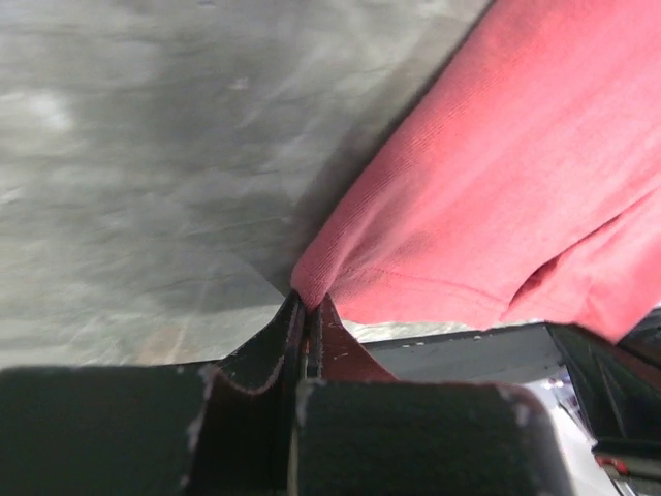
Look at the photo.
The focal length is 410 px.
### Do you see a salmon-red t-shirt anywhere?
Yes

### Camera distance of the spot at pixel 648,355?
Estimated at 22.9 cm.

